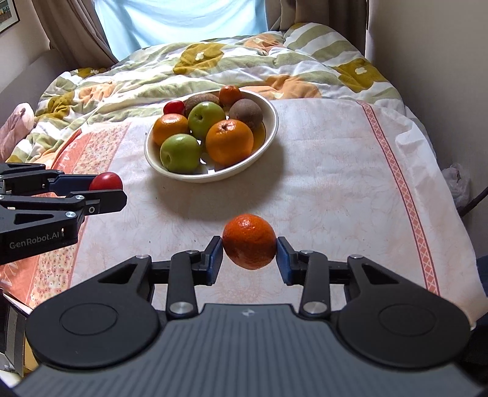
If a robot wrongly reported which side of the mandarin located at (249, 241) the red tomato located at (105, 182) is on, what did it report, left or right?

right

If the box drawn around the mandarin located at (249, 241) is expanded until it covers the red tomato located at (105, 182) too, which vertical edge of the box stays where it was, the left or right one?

right

